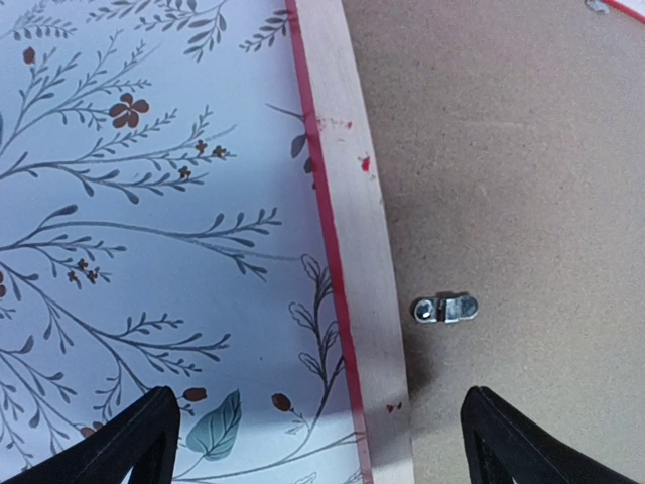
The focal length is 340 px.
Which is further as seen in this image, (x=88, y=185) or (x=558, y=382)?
(x=558, y=382)

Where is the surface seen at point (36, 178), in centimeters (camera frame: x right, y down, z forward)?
(-10.6, -2.2, 9.7)

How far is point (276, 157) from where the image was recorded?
112 mm

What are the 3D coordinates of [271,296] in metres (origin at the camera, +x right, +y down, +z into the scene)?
(-0.016, 0.020, 0.111)

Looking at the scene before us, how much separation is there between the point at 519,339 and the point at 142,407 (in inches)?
5.26

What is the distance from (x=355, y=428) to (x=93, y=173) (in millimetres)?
131

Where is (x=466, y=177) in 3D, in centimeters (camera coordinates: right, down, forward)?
(5.3, -2.2, 11.6)

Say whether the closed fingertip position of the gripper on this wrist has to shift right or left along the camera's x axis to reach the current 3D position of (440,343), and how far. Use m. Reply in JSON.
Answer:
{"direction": "right", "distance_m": 0.043}

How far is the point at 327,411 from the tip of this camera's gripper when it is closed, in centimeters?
2.4

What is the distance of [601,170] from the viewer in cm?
12.9

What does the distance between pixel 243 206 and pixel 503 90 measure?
0.376ft

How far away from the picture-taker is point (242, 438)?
109 millimetres

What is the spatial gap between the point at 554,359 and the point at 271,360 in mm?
121

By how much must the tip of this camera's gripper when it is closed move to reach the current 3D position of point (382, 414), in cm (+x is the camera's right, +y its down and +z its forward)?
(2.0, 0.5, 0.5)

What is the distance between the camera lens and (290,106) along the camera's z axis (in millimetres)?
113

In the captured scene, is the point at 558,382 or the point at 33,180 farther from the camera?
the point at 558,382

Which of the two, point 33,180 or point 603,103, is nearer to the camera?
point 33,180

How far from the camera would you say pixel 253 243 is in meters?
0.111

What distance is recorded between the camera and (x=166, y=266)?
10.6cm

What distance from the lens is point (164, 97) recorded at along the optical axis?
0.347 ft

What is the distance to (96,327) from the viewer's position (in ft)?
0.332

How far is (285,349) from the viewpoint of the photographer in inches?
4.41

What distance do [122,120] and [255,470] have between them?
0.138 meters

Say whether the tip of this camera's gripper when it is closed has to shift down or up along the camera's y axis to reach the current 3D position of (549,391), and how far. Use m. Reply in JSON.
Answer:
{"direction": "down", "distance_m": 0.018}

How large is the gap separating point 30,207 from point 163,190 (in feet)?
0.187
